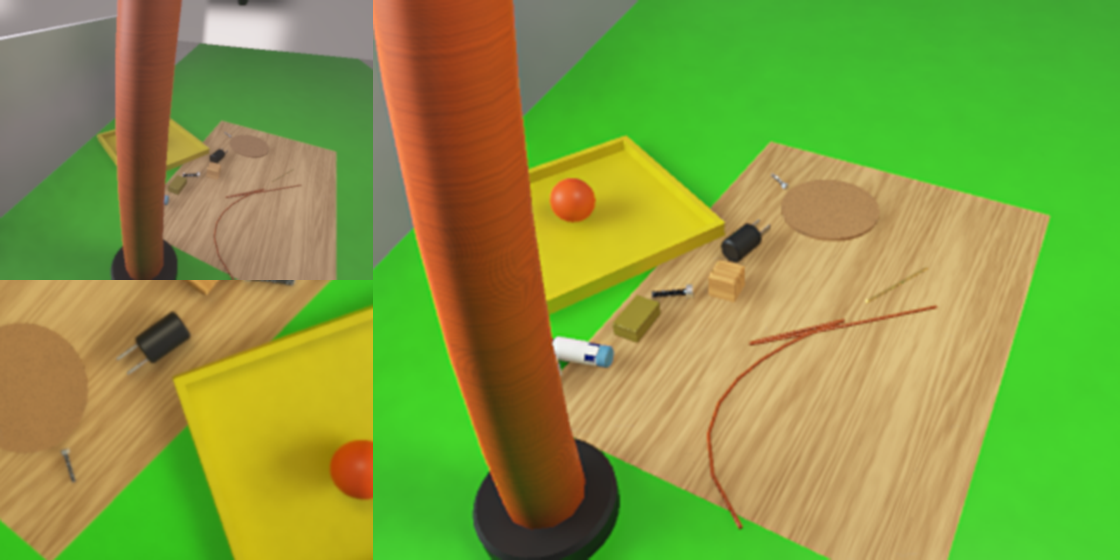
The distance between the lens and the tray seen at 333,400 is 17.9 inches.
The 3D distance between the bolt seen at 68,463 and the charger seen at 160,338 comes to 4.6 inches.
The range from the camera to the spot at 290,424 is 17.9 inches.
